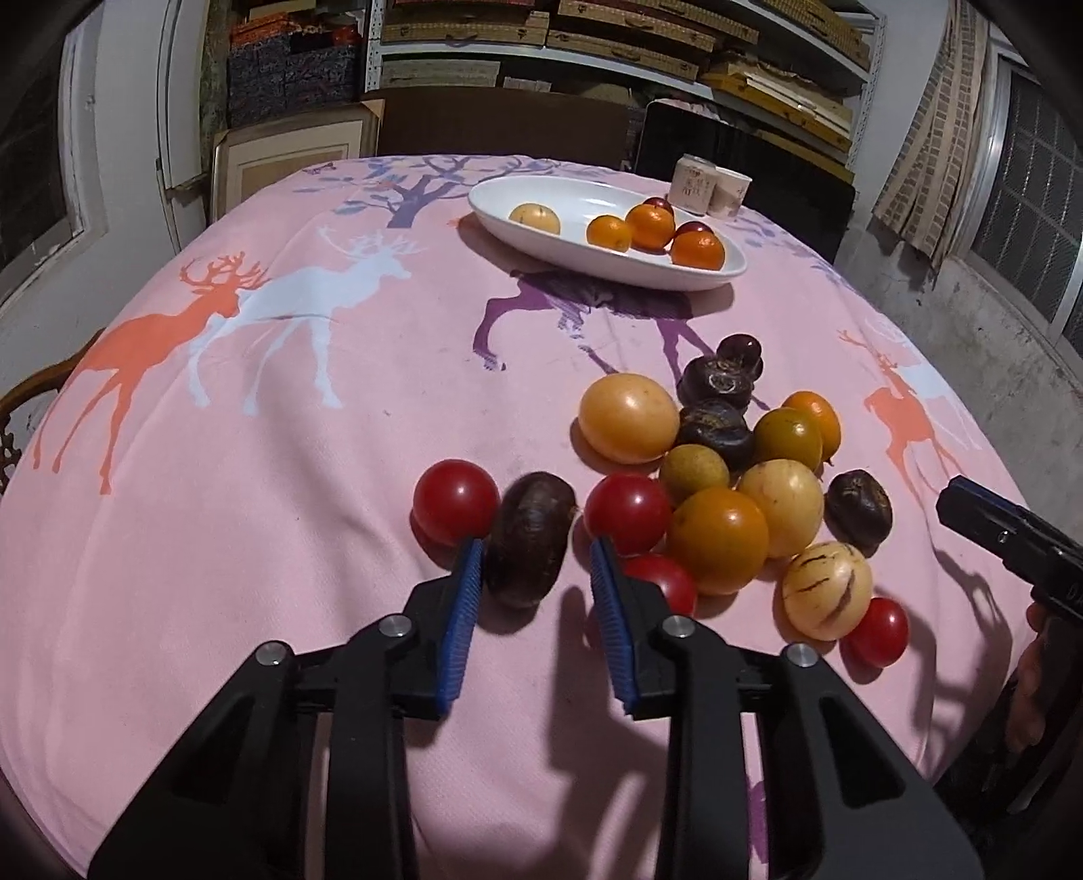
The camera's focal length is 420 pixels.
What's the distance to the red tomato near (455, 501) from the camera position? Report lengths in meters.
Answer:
About 0.127 m.
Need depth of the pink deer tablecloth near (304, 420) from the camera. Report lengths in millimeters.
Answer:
That's 157 mm.
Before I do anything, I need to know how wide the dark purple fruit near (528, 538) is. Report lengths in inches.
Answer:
I'd say 0.9 in.
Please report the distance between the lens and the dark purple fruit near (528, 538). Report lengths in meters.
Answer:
Approximately 0.112 m.
